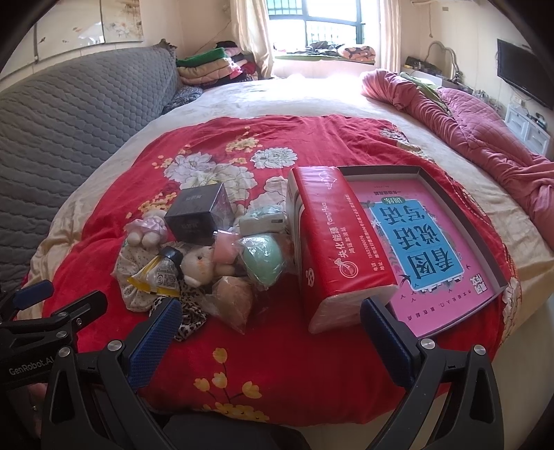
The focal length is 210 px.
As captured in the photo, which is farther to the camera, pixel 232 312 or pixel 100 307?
pixel 232 312

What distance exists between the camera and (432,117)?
57.7 centimetres

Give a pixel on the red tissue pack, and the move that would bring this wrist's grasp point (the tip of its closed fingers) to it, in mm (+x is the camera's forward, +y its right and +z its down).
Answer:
[332,242], offset (51, 51, -32)

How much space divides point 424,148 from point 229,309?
2.251ft

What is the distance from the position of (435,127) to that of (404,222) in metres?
0.66

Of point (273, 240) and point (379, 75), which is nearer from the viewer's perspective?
point (273, 240)

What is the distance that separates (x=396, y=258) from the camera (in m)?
0.25

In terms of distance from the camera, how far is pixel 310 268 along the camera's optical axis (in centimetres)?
18.1

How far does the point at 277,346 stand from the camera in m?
0.20

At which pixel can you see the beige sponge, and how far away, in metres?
(235, 298), 0.208 metres

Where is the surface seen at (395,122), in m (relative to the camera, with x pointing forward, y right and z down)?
(0.640, 0.475, -0.444)

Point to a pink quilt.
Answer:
[485, 138]

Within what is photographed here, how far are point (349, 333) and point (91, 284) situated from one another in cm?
38.8

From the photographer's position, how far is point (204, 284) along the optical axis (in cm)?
23.3

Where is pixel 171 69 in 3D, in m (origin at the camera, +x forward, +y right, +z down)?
(1.158, -0.801, -1.332)

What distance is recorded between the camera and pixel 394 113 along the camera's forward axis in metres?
0.72

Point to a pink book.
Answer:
[429,239]

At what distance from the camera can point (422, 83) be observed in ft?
2.18

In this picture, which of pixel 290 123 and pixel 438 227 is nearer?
pixel 438 227

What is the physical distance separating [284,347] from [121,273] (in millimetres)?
226

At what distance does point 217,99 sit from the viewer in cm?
102.6
